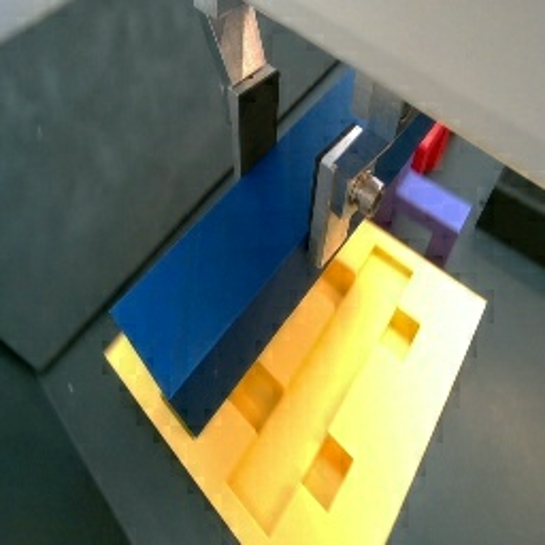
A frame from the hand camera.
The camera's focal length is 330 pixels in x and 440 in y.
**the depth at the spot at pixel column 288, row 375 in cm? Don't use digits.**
twenty-six centimetres

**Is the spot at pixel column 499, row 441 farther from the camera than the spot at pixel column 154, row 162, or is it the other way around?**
the spot at pixel column 154, row 162

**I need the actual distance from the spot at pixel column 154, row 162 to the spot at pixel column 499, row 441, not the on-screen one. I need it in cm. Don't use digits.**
forty centimetres

